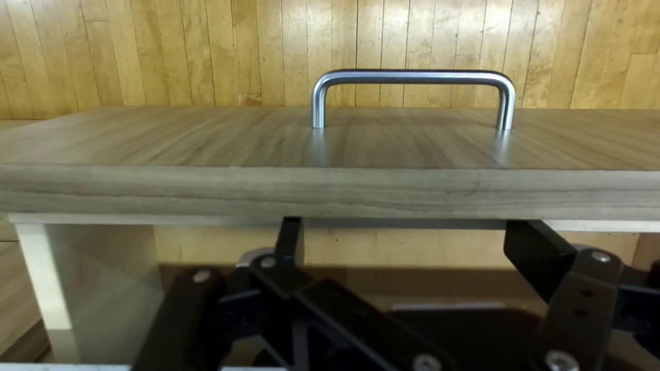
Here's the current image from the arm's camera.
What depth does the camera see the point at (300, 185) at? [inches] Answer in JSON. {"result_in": 5.7}
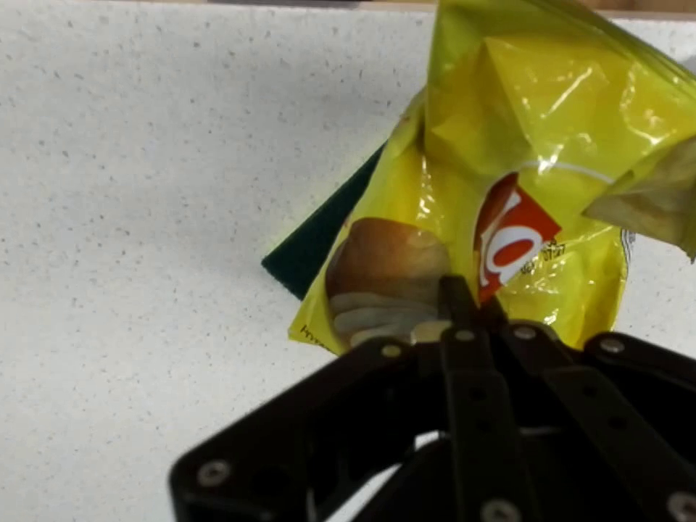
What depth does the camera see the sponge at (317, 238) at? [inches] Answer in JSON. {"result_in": 11.3}
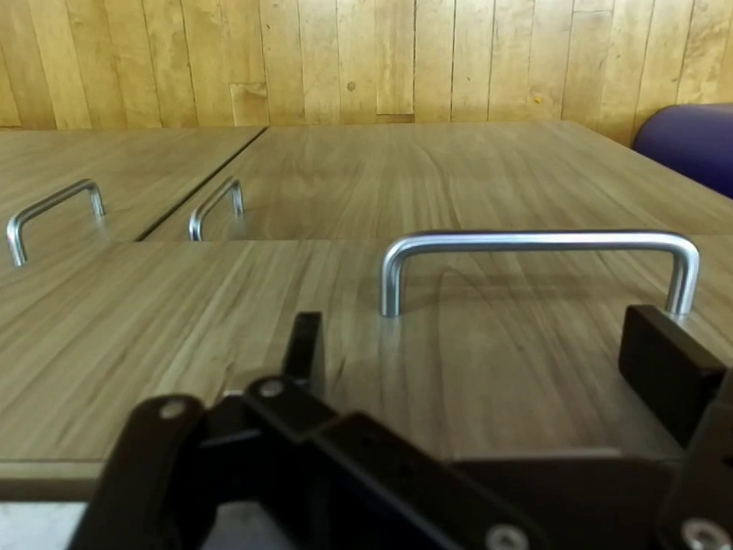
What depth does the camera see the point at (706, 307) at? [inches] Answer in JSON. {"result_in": 8.0}
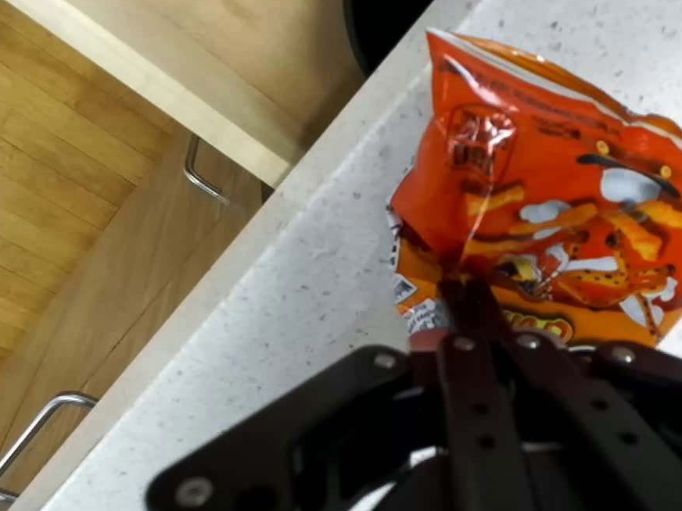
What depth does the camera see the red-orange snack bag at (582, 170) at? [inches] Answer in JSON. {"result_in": 5.5}
